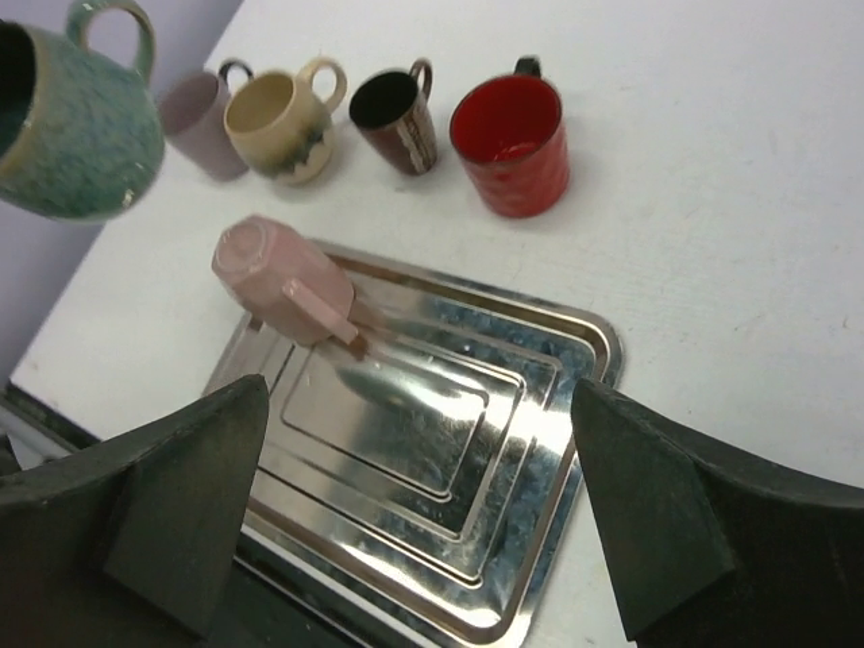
Prompt: If the matte pink mug were reflected across the gripper in the camera view, which side of the gripper would it end up on, right or left?
(A) left
(B) right
Response: (B)

Prompt: With col = int(2 * x / width), which index would the matte pink mug get, column 0 or column 1?
(A) column 1
(B) column 0
Response: (B)

